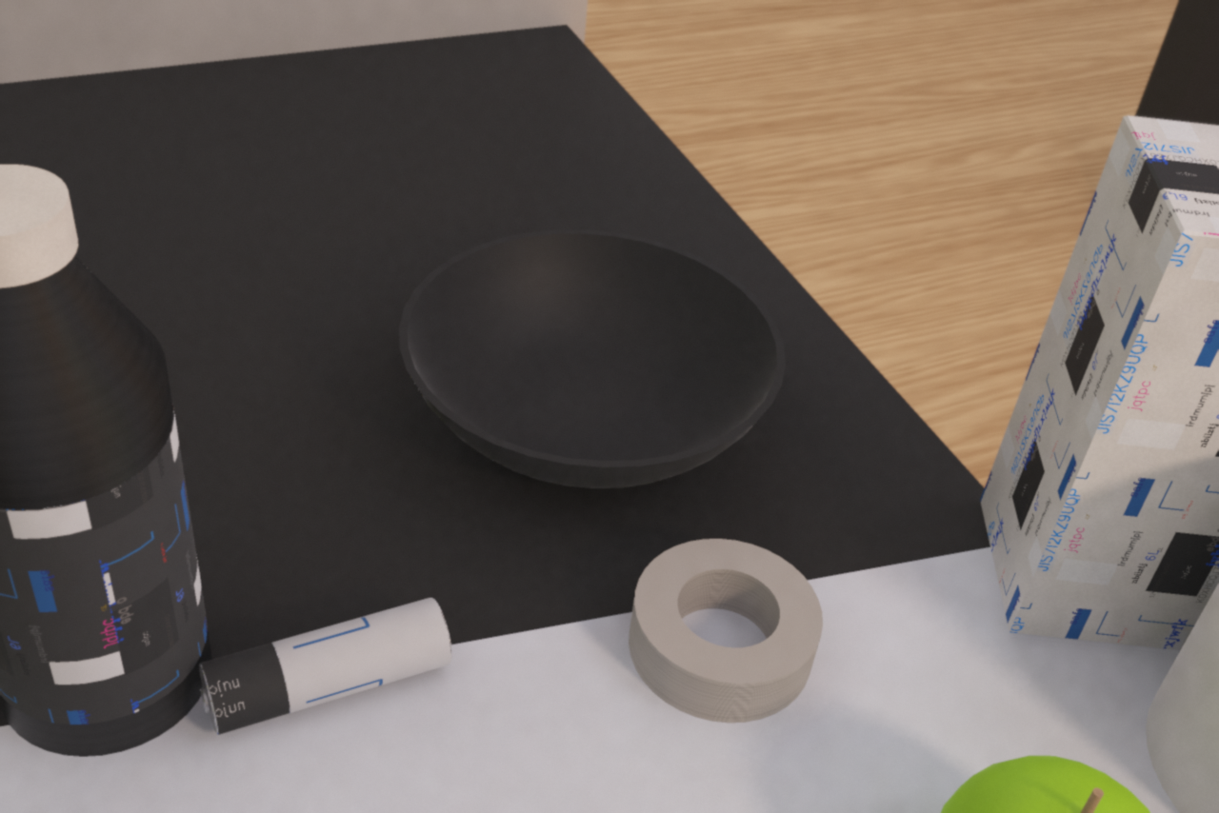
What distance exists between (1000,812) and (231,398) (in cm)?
30.7

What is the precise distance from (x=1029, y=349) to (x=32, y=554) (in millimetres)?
1498

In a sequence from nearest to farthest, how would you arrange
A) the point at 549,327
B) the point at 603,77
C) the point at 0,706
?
the point at 0,706
the point at 549,327
the point at 603,77

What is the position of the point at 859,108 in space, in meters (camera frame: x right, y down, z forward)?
(0.395, -0.472, 2.122)

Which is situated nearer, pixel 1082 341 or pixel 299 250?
pixel 1082 341

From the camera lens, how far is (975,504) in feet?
1.607

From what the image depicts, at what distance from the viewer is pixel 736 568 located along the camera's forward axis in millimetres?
428

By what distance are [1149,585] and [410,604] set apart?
23.1 centimetres

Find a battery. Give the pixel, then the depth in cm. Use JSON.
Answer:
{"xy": [324, 664], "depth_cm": 38.5}

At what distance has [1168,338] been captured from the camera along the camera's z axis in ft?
1.191

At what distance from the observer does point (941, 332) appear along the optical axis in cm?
167.5

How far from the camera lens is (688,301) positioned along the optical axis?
528 mm

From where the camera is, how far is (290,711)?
386mm

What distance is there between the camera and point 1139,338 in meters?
0.363

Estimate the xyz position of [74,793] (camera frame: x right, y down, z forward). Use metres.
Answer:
(-0.146, 0.106, 0.367)

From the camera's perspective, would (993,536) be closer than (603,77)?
Yes

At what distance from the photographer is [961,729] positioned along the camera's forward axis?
411mm

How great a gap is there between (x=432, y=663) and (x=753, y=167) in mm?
1628
